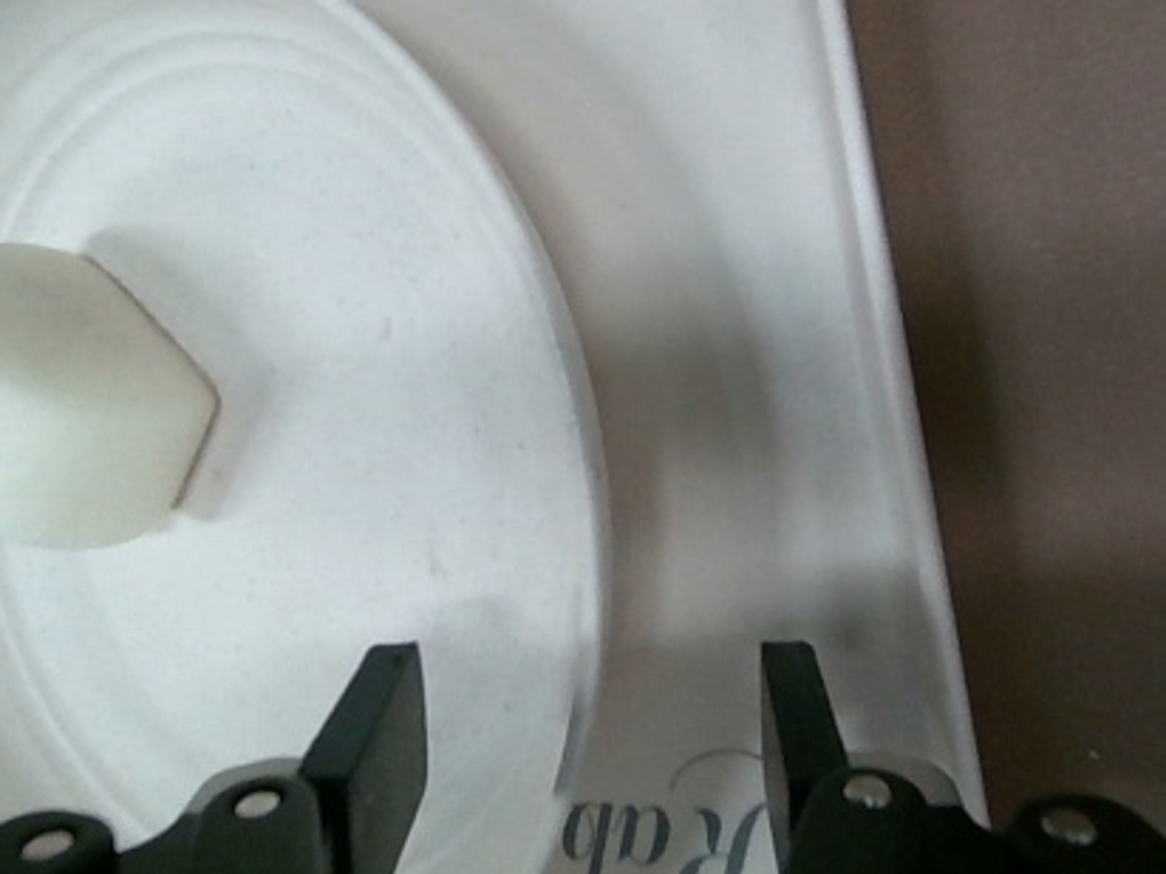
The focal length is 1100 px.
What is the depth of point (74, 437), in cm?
19.4
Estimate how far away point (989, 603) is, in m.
0.154
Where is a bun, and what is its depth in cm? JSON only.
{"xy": [32, 397], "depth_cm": 19.1}
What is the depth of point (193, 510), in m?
0.223
